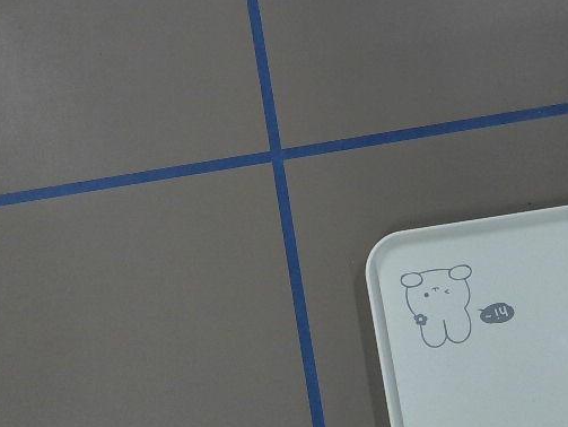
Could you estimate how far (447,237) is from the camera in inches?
17.32

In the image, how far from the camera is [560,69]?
0.451m

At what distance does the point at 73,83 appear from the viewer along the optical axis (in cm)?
48.0

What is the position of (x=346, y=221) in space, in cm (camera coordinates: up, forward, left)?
(-0.7, 45.0, -5.4)

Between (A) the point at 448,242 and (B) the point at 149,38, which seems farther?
(B) the point at 149,38

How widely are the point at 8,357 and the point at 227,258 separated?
0.202 m

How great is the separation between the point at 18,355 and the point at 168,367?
12.8 centimetres

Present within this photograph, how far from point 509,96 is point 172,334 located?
35.7 cm

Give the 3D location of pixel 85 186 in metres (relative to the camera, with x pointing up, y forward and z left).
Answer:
(0.023, 0.469, 0.174)

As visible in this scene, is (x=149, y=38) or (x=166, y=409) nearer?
(x=166, y=409)

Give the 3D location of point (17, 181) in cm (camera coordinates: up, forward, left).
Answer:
(2.9, 47.3, 23.4)

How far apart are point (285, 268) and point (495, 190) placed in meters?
0.193

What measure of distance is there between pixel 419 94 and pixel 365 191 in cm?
10.0

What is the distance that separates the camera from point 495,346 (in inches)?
16.88

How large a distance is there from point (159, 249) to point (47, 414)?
0.163 metres

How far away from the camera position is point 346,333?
1.441ft

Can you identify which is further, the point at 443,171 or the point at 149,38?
the point at 149,38

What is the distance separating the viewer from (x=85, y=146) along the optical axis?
473mm

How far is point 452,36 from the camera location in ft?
1.512

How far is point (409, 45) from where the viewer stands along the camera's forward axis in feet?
1.518

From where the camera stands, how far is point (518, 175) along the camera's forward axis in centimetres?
44.4
